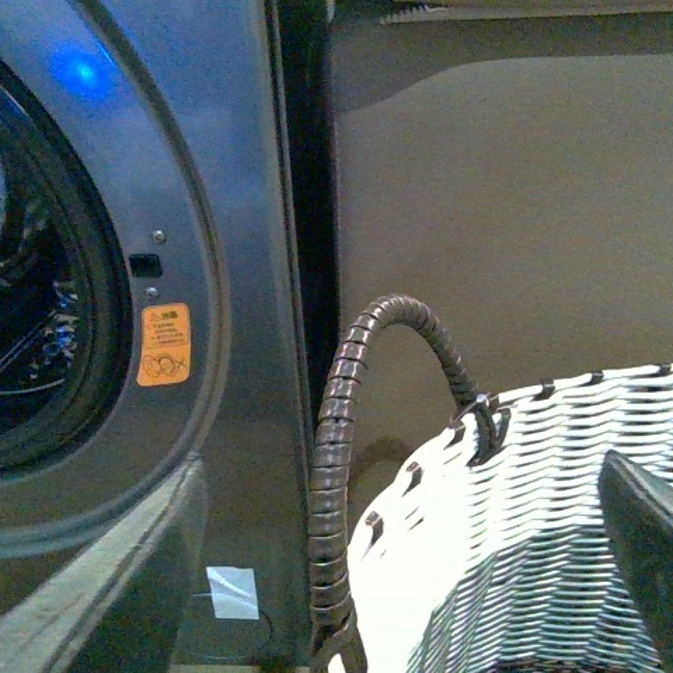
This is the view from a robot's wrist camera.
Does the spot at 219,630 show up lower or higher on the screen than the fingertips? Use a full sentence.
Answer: In the 2D image, the spot at 219,630 appears lower than the fingertips.
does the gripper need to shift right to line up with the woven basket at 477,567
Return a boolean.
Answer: true
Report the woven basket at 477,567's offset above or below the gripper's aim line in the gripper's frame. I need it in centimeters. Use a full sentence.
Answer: For the arm to point straight at the woven basket at 477,567, its up/down shift in the end effector's frame is 21.4 centimeters down.
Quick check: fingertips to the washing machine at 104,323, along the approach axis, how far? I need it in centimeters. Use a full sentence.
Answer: Along the gripper's pointing direction, the washing machine at 104,323 lies ahead of the fingertips by 24.8 centimeters.
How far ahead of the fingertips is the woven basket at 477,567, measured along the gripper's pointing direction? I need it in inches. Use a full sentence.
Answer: Measured along the approach axis, the fingertips are short of the woven basket at 477,567 by 5.8 inches.
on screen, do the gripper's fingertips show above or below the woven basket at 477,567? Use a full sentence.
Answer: In the 2D image, the gripper's fingertips are above the woven basket at 477,567.
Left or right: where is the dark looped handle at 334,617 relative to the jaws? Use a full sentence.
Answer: The dark looped handle at 334,617 is positioned to the gripper's left.
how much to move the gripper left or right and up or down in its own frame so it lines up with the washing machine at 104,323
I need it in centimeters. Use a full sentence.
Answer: The sideways and vertical offset from the gripper's axis to the washing machine at 104,323 is 16.6 centimeters to the left and 10.3 centimeters down.
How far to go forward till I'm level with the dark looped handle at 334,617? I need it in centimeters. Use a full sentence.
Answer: The gripper's remaining advance to be level with the dark looped handle at 334,617 is 2.3 centimeters.
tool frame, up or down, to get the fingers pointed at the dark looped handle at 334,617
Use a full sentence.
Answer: In gripper coordinates, the vertical direction toward the dark looped handle at 334,617 is down.
